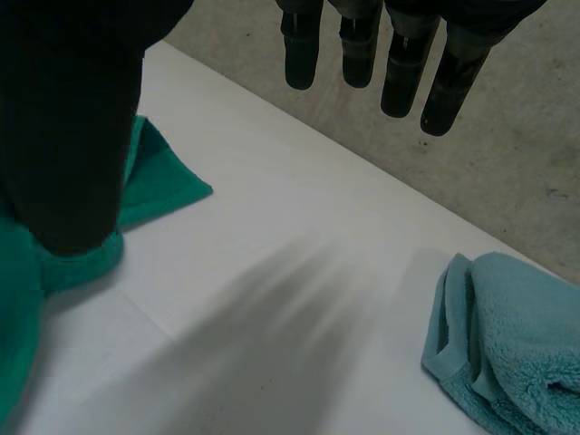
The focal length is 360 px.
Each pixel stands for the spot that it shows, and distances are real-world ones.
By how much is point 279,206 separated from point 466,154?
1.260ft

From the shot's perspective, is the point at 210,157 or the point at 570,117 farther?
the point at 570,117

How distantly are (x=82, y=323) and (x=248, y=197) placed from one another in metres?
0.209

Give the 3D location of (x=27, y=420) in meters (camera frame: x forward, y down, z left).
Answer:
(0.146, 0.085, 0.107)

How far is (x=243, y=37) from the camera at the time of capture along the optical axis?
2.439 feet

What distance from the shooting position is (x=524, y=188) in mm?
562

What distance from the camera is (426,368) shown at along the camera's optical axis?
0.838ft

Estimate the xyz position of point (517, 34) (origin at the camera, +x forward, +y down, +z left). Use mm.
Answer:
(516, -263, -338)

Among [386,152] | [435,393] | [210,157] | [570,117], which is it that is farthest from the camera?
[386,152]

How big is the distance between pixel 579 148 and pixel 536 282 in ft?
1.048

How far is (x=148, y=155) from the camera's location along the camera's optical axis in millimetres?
299

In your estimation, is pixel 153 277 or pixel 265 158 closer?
pixel 153 277

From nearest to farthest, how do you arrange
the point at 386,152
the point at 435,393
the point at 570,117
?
the point at 435,393
the point at 570,117
the point at 386,152

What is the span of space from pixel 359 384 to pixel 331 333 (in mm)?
39

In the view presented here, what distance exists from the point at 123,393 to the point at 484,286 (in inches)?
11.39

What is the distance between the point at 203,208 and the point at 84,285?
0.422 feet

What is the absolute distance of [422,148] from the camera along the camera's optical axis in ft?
2.048

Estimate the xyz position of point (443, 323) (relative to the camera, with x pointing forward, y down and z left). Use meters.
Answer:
(0.297, 0.091, -0.131)

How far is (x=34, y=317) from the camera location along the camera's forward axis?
168 mm

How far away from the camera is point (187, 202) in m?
0.315

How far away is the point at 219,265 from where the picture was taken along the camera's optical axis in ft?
0.878

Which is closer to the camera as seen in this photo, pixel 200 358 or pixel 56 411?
pixel 56 411

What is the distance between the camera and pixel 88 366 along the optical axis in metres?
0.172
